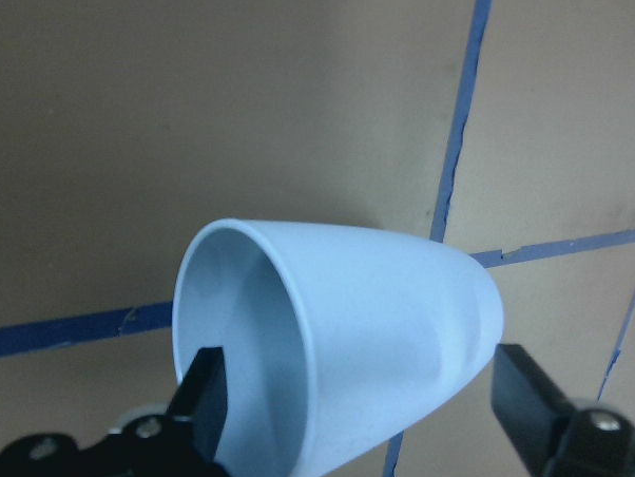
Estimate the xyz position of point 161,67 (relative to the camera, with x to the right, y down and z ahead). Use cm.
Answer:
(-4.7, -5.1, 14.9)

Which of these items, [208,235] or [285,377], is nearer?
[208,235]

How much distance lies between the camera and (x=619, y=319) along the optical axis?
39.1 centimetres

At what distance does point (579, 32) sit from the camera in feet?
0.810

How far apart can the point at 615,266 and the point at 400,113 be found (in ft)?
0.815

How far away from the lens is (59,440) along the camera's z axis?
0.326 ft

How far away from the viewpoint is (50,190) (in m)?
0.143

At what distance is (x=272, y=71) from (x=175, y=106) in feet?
0.116

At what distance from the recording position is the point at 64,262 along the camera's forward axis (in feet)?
0.498

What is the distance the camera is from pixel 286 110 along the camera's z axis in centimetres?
17.5

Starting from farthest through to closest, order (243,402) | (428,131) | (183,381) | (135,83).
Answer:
1. (428,131)
2. (243,402)
3. (135,83)
4. (183,381)

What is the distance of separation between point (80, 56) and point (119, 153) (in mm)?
28

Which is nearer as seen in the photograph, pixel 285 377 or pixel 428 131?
pixel 285 377

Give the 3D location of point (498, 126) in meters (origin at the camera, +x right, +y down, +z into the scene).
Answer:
(0.087, -0.054, 0.237)

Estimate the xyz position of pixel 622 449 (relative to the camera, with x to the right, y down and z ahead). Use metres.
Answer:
(0.058, 0.040, 0.092)

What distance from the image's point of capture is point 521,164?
0.842 feet

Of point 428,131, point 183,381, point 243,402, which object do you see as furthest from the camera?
point 428,131

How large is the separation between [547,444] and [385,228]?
0.123m

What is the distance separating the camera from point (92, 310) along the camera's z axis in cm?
16.1

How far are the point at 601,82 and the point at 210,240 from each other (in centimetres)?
24.0

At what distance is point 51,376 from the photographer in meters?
0.161

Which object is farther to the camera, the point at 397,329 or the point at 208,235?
the point at 208,235

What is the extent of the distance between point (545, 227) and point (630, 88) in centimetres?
9.7
